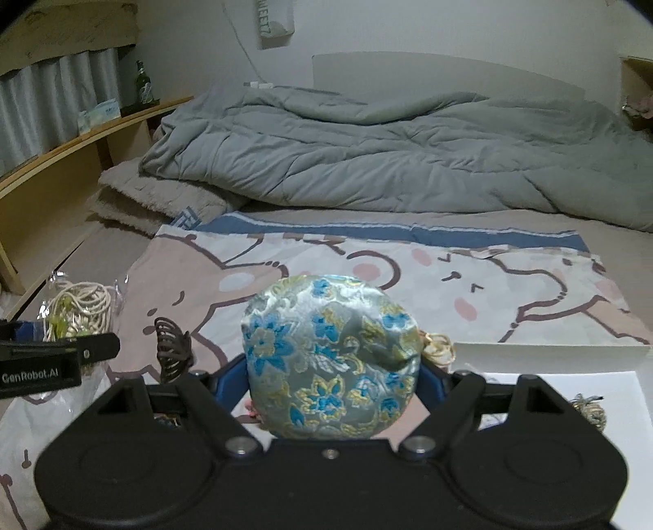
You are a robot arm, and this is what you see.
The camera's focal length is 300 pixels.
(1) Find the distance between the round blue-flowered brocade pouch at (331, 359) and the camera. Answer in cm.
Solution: 11 cm.
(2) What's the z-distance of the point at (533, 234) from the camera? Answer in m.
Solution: 0.56 m.
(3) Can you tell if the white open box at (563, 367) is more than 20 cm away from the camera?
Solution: Yes.
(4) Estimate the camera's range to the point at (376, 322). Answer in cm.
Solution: 11 cm.
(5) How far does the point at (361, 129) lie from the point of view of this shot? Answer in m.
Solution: 0.84 m.
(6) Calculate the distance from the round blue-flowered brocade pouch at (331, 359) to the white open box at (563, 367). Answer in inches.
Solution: 13 in.
